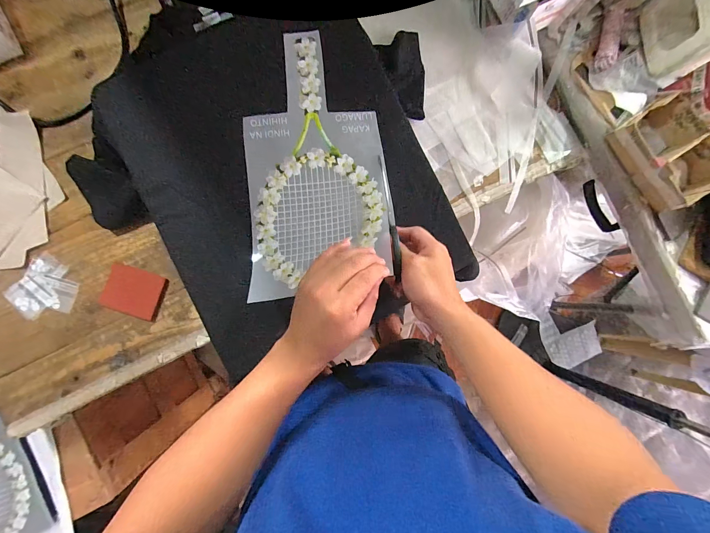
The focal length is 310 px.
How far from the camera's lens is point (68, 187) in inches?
21.06

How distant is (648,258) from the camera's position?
1.965ft

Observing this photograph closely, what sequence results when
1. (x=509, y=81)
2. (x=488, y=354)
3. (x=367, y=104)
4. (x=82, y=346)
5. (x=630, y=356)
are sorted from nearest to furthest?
(x=488, y=354) < (x=367, y=104) < (x=82, y=346) < (x=509, y=81) < (x=630, y=356)

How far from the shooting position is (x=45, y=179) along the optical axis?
53.1 centimetres

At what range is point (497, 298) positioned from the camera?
937 millimetres

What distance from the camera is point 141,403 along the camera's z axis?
78.0cm

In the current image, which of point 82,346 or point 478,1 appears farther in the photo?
point 478,1

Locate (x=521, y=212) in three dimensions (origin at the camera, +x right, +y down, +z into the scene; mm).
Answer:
(505, -162, 933)

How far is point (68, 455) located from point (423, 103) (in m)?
0.960

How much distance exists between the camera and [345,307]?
29.5cm

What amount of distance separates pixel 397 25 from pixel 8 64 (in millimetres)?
710

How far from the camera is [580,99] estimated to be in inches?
23.27

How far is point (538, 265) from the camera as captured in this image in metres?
0.960

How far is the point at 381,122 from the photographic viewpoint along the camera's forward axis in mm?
450

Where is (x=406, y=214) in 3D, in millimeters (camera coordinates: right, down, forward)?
(74, -75, 448)

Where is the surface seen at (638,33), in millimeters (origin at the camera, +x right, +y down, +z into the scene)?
(557, -458, 605)

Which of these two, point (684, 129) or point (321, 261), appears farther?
point (684, 129)

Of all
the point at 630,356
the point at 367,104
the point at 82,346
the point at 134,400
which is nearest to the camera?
the point at 367,104

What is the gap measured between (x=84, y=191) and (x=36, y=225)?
9.9cm

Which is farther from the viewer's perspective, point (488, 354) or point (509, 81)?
point (509, 81)

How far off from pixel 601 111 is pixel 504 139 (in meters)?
0.177

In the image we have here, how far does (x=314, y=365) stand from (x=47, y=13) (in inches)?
32.42

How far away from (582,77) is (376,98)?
0.433 m
